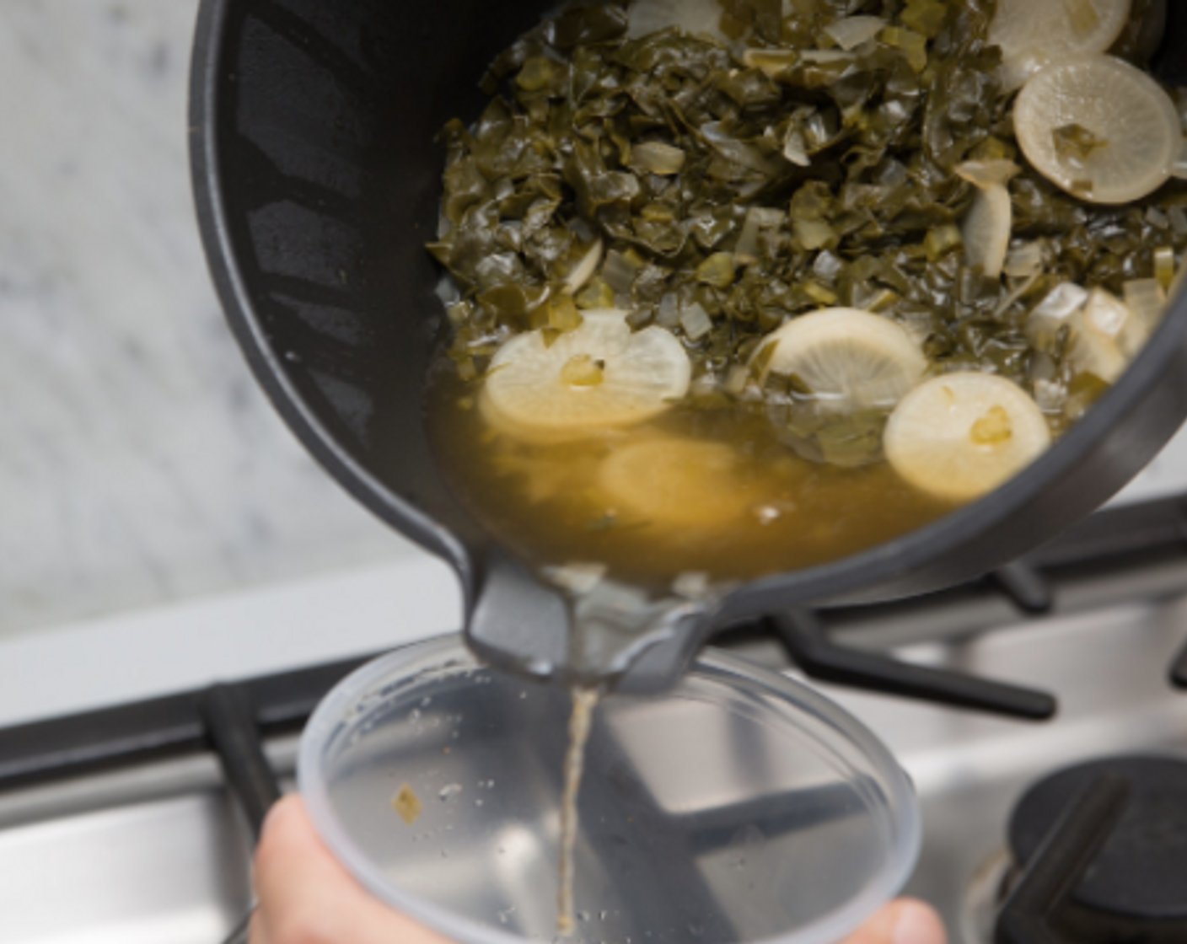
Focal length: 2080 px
<question>What distance separates the round white vegetable slice located at x=583, y=378 from the camera? Use centimeters. Round it.</question>
<answer>41</answer>
<question>How do the surface at x=1127, y=809 and the pouring liquid stream located at x=569, y=799 compare, which is closer to the camera?</question>
<answer>pouring liquid stream located at x=569, y=799</answer>
<question>Tell me how far into the scene the surface at x=459, y=41 sits, measured from the camera. Use centimeters. Round it.</question>
<answer>42</answer>
